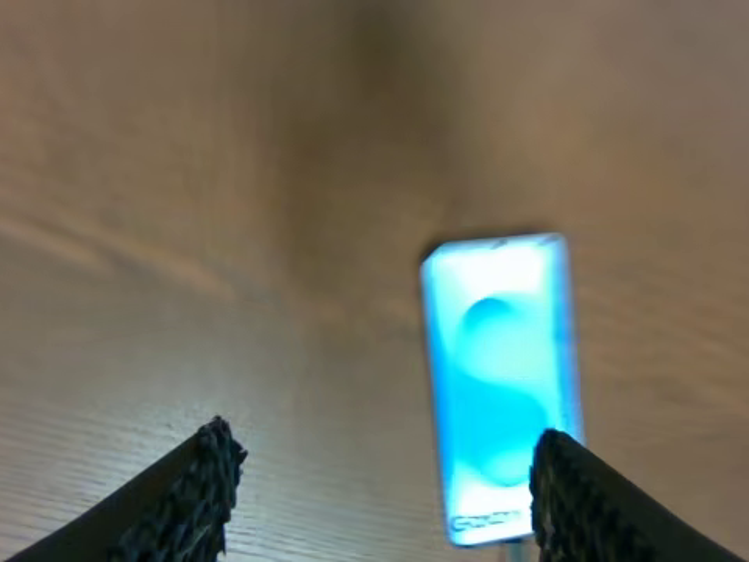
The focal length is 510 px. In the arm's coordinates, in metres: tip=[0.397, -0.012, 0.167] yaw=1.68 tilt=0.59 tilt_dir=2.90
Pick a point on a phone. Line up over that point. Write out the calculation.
Phone: at (496, 297)
Spot straight below the gripper: (305, 376)
Error right in the image ≈ 0.100 m
Error up in the image ≈ 0.042 m
Image right, in the arm's axes = (cos(yaw), sin(yaw)) = (cos(1.68), sin(1.68)) = (-0.109, 0.994)
Image up, in the arm's axes = (-sin(yaw), cos(yaw)) = (-0.994, -0.109)
Move = error right · image right + error up · image up = 0.100 · (-0.109, 0.994) + 0.042 · (-0.994, -0.109) = (-0.053, 0.095) m
Goal = tip + move = (0.397, -0.012) + (-0.053, 0.095) = (0.344, 0.083) m
Distance to move = √((-0.053)² + 0.095²) = 0.109 m
Lined up to begin with (within 0.02 m)? 0.109 ≥ 0.02, so no
